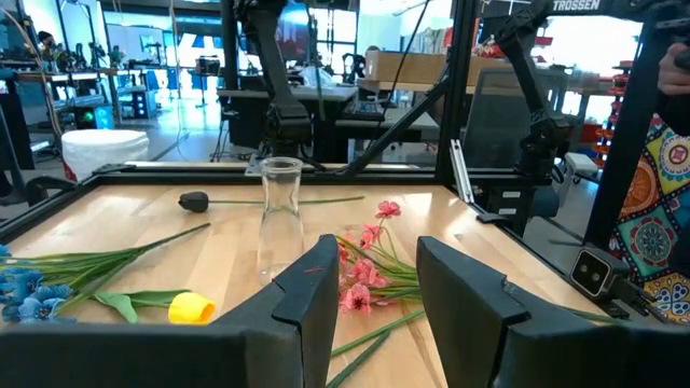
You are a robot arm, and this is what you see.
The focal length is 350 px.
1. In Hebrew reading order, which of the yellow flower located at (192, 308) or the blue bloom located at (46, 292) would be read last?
the blue bloom
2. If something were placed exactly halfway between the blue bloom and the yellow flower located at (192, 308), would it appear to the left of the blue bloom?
no
